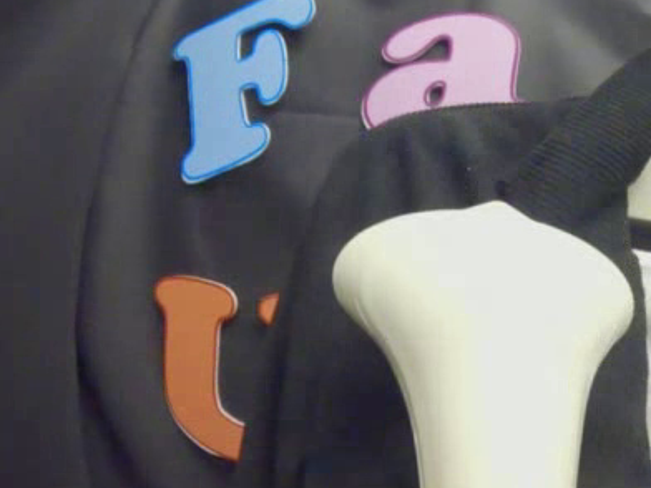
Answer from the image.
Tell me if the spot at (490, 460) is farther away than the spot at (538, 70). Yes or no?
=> no
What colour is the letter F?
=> Blue.
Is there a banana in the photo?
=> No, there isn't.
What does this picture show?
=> A smooth, cream-coloured object with a wide top and narrower lower part is in front of dark fabric with colourful letters on it.
